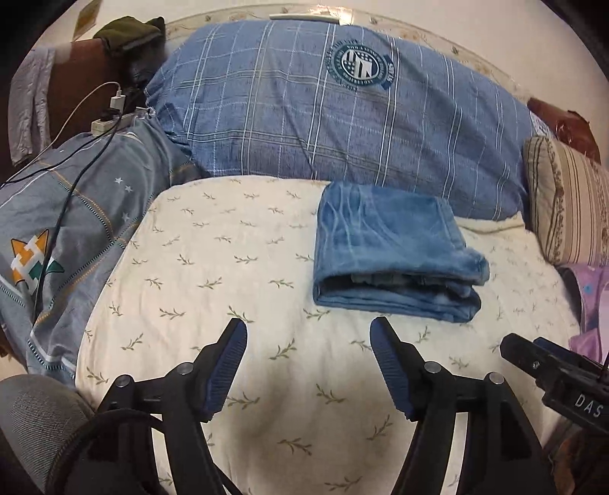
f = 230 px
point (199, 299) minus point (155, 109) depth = -22 centimeters
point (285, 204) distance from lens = 40 centimeters
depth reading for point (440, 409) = 5 centimeters
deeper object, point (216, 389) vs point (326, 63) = point (326, 63)
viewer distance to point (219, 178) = 44 centimeters
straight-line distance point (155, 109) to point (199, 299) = 59 centimeters
